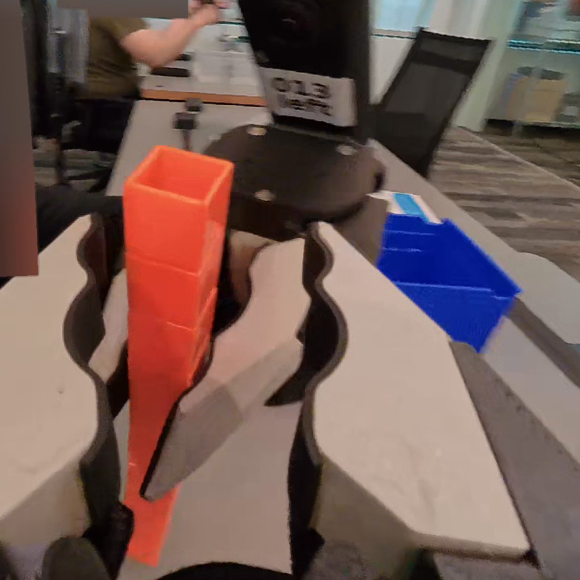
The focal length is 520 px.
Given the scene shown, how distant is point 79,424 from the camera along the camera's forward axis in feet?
0.235

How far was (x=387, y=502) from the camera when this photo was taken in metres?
0.069

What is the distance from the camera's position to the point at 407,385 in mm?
87

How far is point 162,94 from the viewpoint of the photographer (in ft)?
6.126

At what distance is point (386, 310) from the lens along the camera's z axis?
103 millimetres

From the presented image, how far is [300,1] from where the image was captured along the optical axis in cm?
16.7

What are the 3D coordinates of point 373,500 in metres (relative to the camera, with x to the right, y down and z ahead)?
(0.010, 0.026, 0.069)

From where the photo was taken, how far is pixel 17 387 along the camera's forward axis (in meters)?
0.075

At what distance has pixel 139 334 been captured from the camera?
0.143 m

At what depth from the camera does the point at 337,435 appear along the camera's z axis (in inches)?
3.04

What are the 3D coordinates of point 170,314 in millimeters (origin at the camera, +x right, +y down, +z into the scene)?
(-33, 7, 135)

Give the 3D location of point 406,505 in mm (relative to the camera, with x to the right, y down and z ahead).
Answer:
(14, 27, 69)
